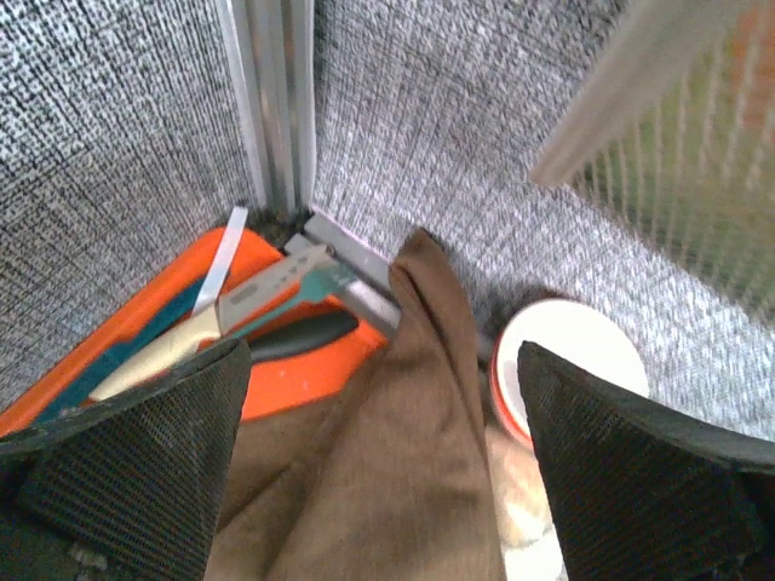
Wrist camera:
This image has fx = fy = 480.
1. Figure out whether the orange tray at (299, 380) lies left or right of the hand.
left
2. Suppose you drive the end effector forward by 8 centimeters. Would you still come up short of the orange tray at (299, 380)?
yep
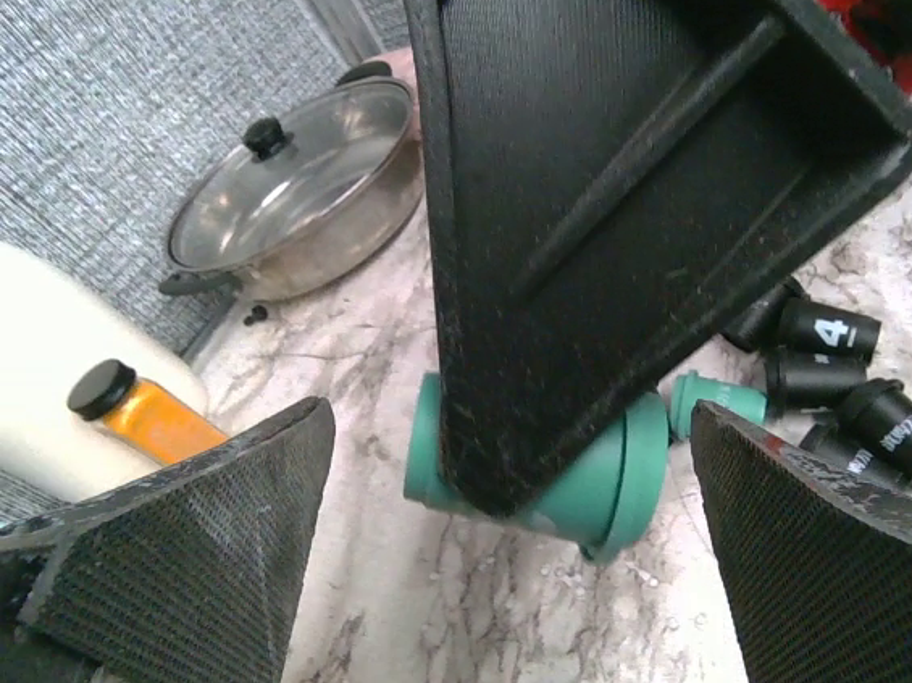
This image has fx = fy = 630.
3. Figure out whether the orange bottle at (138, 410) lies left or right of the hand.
left
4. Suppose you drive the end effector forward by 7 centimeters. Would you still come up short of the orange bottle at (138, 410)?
yep
